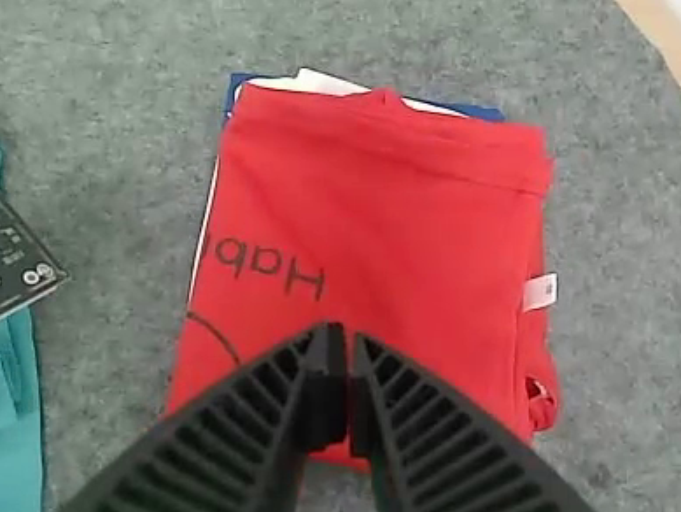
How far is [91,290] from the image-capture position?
14.26 inches

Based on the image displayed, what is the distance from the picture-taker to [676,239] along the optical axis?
0.438m

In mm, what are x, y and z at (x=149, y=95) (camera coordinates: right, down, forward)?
(-97, -82, 408)

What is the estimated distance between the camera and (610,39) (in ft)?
1.603

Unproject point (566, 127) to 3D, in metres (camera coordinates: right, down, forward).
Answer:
(0.133, -0.076, 0.453)

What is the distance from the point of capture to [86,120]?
1.298ft

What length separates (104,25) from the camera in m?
0.420

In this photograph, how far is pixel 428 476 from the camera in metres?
0.098

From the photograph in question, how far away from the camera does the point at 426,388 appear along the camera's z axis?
11.6 centimetres

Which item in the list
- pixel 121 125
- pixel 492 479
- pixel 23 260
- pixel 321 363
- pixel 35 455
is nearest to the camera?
pixel 492 479

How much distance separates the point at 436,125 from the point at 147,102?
0.150m

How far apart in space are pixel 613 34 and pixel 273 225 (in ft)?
0.920

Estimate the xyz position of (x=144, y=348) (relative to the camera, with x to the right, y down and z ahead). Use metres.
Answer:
(-0.085, 0.040, 0.357)

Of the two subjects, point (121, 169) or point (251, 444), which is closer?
point (251, 444)

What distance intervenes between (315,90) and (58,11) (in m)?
0.150

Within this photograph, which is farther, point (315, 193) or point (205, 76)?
point (205, 76)

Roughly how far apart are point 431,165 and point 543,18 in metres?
0.189

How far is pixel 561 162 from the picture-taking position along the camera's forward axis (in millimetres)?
442

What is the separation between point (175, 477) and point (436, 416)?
36 mm

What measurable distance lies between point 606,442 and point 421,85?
21.6 cm

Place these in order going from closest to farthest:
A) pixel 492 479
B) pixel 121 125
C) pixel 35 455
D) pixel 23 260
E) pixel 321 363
1. pixel 492 479
2. pixel 321 363
3. pixel 23 260
4. pixel 35 455
5. pixel 121 125

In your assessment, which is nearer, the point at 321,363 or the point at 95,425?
the point at 321,363

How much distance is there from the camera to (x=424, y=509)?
92 millimetres
